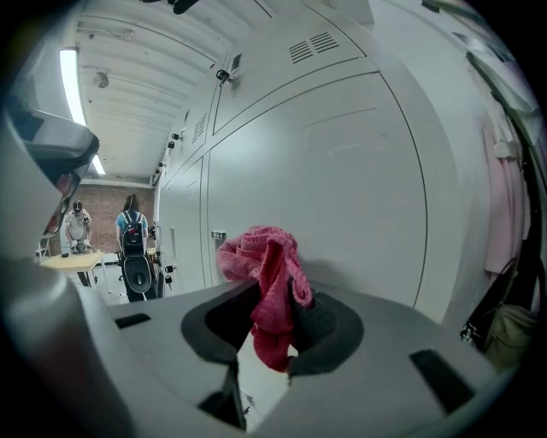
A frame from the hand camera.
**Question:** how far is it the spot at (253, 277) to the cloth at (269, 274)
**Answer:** 1.6 cm

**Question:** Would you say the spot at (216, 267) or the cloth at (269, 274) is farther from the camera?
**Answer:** The spot at (216, 267)

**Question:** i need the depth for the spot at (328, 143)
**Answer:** 9.4 cm

